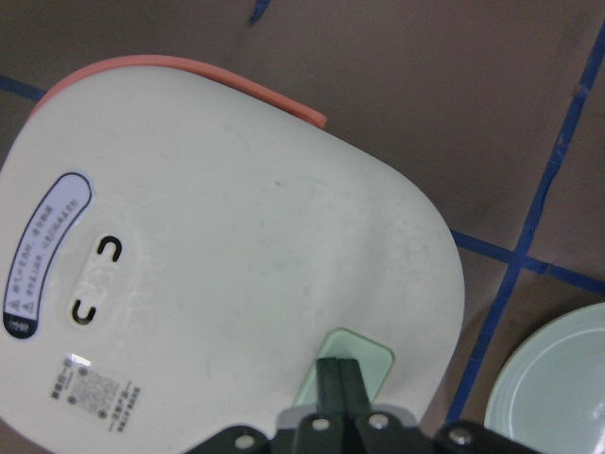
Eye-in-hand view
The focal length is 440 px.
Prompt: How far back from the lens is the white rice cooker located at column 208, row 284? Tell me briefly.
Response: Maybe 15.2 cm.

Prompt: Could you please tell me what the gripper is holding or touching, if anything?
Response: Seemingly touching a pale green button.

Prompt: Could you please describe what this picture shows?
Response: A black gripper is over a pale green button on a rounded white appliance that looks like a rice cooker, with a pale round dish nearby on a brown surface marked with blue lines.

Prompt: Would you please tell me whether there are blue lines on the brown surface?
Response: Yes, there are blue lines on the brown surface.

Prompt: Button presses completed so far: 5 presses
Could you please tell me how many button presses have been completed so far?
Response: So far, 5 presses have been completed.

